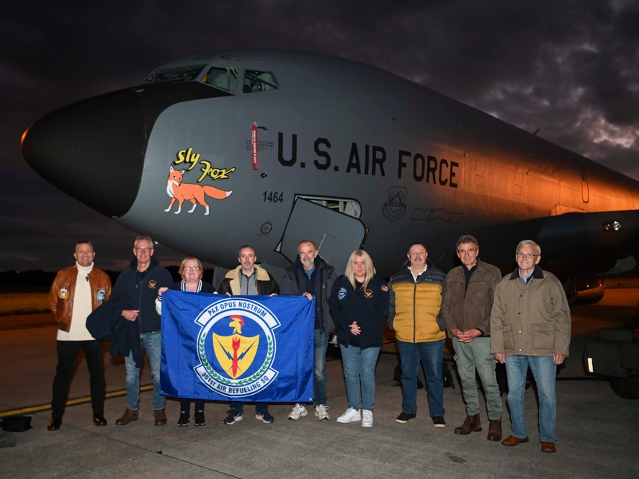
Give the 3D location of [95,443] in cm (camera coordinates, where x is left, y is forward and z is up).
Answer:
(206, 502, -187)

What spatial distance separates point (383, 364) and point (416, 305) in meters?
3.84

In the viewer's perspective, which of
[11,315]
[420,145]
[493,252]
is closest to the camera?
[420,145]

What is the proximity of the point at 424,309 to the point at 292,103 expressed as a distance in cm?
333

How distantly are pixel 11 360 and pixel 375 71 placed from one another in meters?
8.14

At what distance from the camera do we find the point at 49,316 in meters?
19.8

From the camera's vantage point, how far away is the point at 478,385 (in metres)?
7.62

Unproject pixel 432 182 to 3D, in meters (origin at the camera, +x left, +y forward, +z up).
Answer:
(-1.82, 8.76, 0.91)

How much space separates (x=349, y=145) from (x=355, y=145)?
0.33 ft

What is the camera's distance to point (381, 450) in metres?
4.74

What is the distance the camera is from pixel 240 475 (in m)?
4.19

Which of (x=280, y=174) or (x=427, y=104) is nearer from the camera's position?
(x=280, y=174)

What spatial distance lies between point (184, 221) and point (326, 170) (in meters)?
2.01

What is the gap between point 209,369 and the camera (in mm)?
5565

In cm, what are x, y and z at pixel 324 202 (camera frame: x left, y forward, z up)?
(-7, 753, 51)

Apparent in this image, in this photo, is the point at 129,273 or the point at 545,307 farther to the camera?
the point at 129,273

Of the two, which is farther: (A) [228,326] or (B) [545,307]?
(A) [228,326]

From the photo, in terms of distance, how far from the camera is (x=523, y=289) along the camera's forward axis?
16.1ft

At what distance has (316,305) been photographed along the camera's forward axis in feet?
19.3

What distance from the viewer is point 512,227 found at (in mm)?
10844

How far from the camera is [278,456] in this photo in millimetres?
4627

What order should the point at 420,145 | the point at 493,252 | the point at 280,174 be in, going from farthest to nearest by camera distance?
1. the point at 493,252
2. the point at 420,145
3. the point at 280,174

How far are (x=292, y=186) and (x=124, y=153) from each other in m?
2.04
